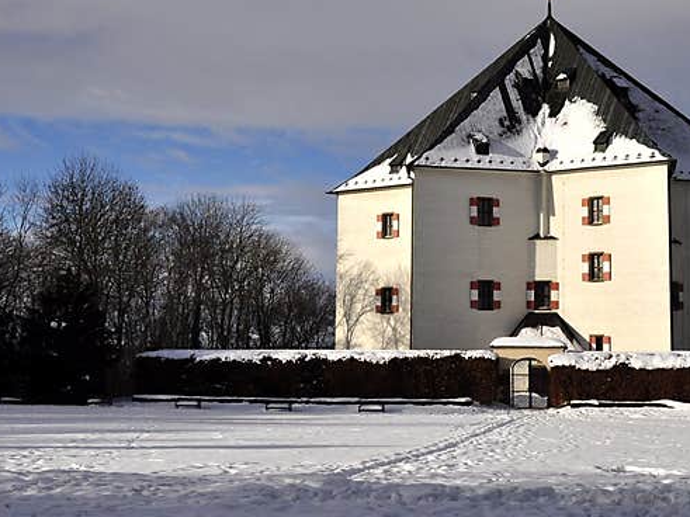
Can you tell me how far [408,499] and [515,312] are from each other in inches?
1315

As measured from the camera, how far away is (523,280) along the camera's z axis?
44.1 meters

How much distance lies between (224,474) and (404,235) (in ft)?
103

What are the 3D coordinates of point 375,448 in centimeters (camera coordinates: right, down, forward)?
(53, 321, 1807)

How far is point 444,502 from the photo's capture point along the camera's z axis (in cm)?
1092

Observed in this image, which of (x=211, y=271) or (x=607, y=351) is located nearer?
(x=607, y=351)

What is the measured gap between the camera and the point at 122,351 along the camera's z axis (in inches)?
1639

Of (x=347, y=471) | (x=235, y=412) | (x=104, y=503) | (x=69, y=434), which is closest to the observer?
(x=104, y=503)

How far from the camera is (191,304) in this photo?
62.3m

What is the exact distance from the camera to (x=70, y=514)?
10.1m

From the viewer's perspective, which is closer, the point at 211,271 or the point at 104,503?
the point at 104,503

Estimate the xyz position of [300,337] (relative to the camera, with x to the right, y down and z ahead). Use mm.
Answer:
(-3004, 5355, 72565)

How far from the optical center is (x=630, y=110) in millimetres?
45765

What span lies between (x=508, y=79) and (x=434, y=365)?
16.6 m

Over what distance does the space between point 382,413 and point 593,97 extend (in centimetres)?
1987

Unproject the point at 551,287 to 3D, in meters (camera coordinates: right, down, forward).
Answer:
(8.53, 1.19, 43.89)

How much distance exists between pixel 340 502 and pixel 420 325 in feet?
107

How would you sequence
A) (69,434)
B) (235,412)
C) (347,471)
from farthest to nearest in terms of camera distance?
(235,412) → (69,434) → (347,471)

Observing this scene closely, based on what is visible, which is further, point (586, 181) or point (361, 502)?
point (586, 181)

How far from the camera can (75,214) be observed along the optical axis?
5379 cm

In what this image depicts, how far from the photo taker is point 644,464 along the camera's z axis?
1525cm

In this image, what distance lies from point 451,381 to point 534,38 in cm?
2023

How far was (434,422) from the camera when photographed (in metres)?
27.4
